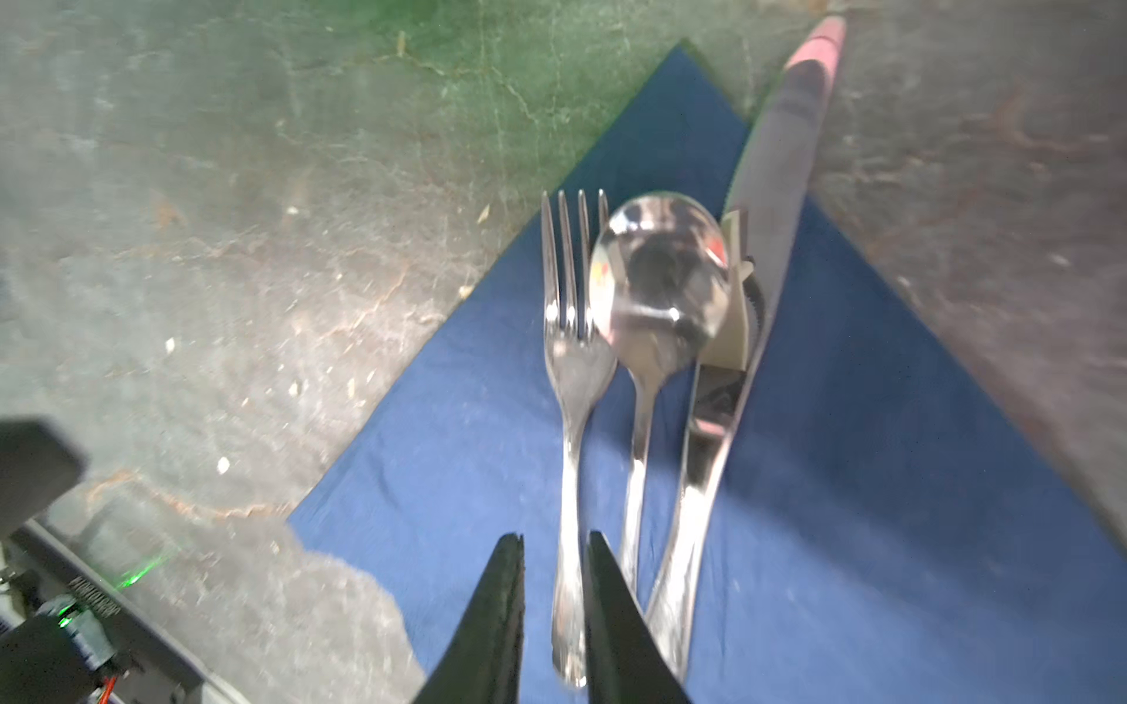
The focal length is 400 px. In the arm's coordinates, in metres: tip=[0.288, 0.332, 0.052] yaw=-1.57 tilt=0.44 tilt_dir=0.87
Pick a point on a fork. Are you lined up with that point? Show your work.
Fork: pixel (581, 362)
Where the gripper would land: (587, 482)
Offset right in the image ≈ -0.002 m
Offset up in the image ≈ 0.037 m
Image right, in the arm's axes = (cos(yaw), sin(yaw)) = (cos(-1.57), sin(-1.57)) = (0.001, -1.000)
Image up, in the arm's axes = (-sin(yaw), cos(yaw)) = (1.000, 0.001)
Move = offset right · image right + offset up · image up = -0.002 · (0.001, -1.000) + 0.037 · (1.000, 0.001) = (0.037, 0.002) m
Target = tip + move = (0.288, 0.332) + (0.037, 0.002) = (0.325, 0.334) m
Length of the move = √(0.037² + 0.002²) = 0.037 m
Lined up (within 0.02 m)? 0.037 ≥ 0.02, so no
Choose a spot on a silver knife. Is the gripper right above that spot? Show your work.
Silver knife: pixel (776, 162)
Where the gripper would land: (587, 482)
Offset right in the image ≈ 0.047 m
Offset up in the image ≈ 0.088 m
Image right, in the arm's axes = (cos(yaw), sin(yaw)) = (cos(-1.57), sin(-1.57)) = (0.001, -1.000)
Image up, in the arm's axes = (-sin(yaw), cos(yaw)) = (1.000, 0.001)
Move = offset right · image right + offset up · image up = 0.047 · (0.001, -1.000) + 0.088 · (1.000, 0.001) = (0.088, -0.047) m
Target = tip + move = (0.288, 0.332) + (0.088, -0.047) = (0.376, 0.285) m
Length of the move = √(0.088² + (-0.047)²) = 0.100 m
Lined up (within 0.02 m)? 0.100 ≥ 0.02, so no
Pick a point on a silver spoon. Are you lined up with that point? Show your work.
Silver spoon: pixel (659, 287)
Where the gripper would land: (587, 482)
Offset right in the image ≈ 0.022 m
Offset up in the image ≈ 0.061 m
Image right, in the arm's axes = (cos(yaw), sin(yaw)) = (cos(-1.57), sin(-1.57)) = (0.001, -1.000)
Image up, in the arm's axes = (-sin(yaw), cos(yaw)) = (1.000, 0.001)
Move = offset right · image right + offset up · image up = 0.022 · (0.001, -1.000) + 0.061 · (1.000, 0.001) = (0.061, -0.022) m
Target = tip + move = (0.288, 0.332) + (0.061, -0.022) = (0.349, 0.310) m
Length of the move = √(0.061² + (-0.022)²) = 0.065 m
Lined up (within 0.02 m)? 0.065 ≥ 0.02, so no
